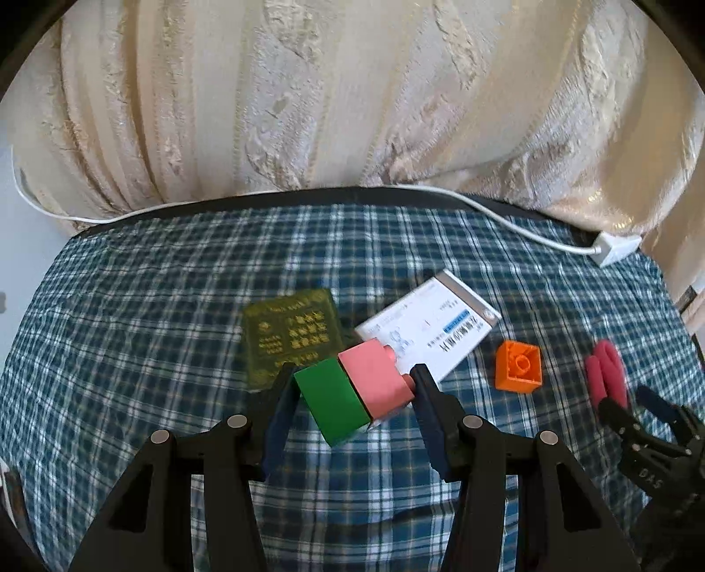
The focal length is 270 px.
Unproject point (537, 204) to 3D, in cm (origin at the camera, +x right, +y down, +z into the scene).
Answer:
(25.0, -12.7, 29.1)

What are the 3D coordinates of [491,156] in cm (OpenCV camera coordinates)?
(16.1, -16.6, 25.5)

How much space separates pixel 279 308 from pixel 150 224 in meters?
0.297

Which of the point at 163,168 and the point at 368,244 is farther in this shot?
the point at 163,168

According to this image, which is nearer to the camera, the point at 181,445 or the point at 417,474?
the point at 181,445

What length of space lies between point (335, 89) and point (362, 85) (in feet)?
0.098

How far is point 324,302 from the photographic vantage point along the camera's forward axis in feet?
0.600

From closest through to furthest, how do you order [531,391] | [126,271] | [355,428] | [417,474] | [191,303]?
[355,428], [417,474], [531,391], [191,303], [126,271]

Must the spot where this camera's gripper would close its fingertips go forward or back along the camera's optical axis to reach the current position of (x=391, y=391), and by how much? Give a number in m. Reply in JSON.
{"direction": "back", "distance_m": 0.032}

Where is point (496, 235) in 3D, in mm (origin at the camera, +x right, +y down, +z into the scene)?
(172, -76, 289)

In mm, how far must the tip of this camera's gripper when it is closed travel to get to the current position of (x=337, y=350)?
32

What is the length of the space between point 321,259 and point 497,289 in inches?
6.73

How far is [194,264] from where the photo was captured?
251 mm

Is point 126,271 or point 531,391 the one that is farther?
point 126,271

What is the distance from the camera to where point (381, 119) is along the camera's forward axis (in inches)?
9.94

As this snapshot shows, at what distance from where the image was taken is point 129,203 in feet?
0.997

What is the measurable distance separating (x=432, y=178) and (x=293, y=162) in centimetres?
17.9

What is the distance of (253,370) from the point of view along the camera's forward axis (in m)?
0.150

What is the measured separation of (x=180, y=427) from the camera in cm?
14.9

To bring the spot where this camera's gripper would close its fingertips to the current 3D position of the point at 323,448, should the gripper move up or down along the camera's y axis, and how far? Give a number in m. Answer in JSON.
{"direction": "down", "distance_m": 0.058}

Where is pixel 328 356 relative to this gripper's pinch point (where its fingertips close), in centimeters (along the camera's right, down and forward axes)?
(-1.5, -0.1, 2.8)

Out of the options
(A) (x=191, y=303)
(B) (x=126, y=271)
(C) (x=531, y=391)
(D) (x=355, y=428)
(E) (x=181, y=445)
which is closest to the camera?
(E) (x=181, y=445)

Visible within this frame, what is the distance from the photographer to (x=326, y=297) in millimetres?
186

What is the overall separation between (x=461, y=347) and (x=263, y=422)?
14.3cm

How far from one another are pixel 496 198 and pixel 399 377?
1.072 ft

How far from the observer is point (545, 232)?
30.3 centimetres

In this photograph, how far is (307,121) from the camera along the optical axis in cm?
26.1
